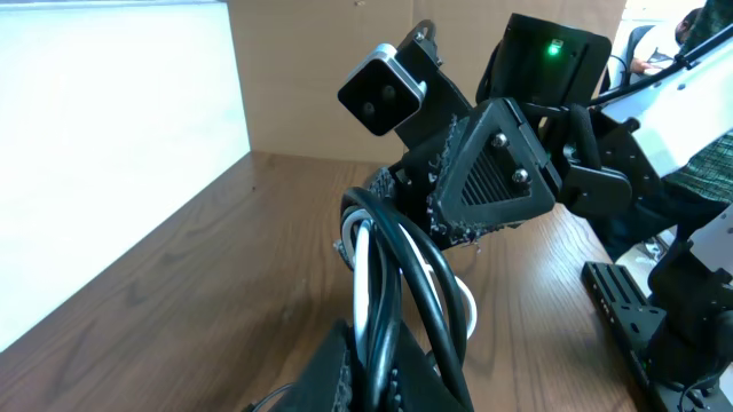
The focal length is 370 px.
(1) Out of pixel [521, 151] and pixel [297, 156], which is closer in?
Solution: pixel [521, 151]
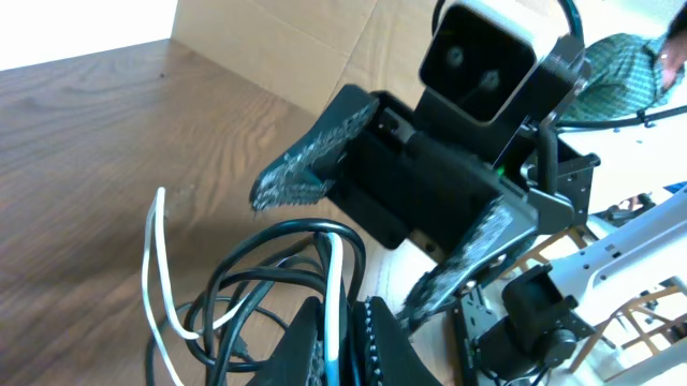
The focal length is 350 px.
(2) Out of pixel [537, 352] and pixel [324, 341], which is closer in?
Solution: pixel [324, 341]
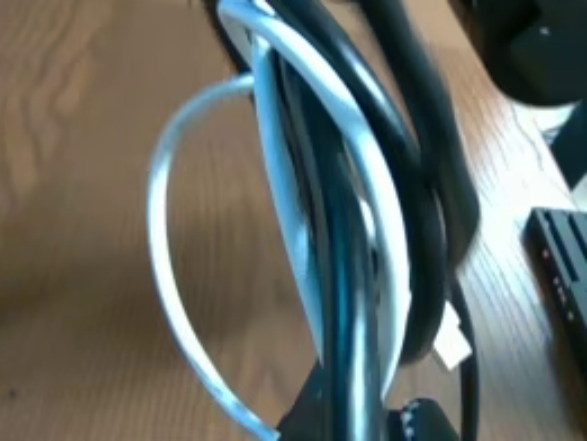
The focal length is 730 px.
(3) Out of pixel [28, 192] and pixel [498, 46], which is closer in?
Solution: pixel [498, 46]
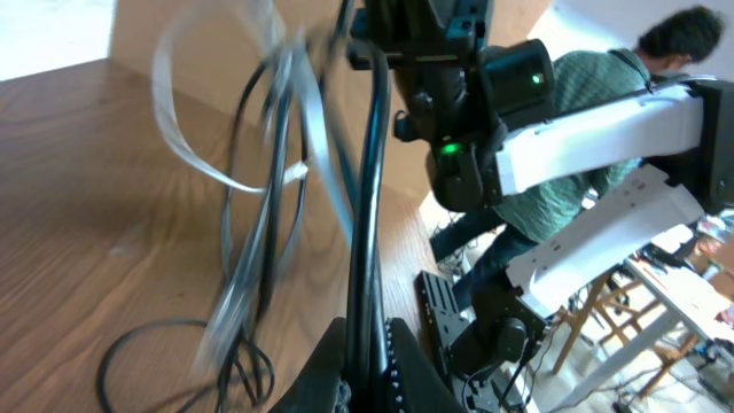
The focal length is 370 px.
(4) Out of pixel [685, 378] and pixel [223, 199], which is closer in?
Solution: pixel [223, 199]
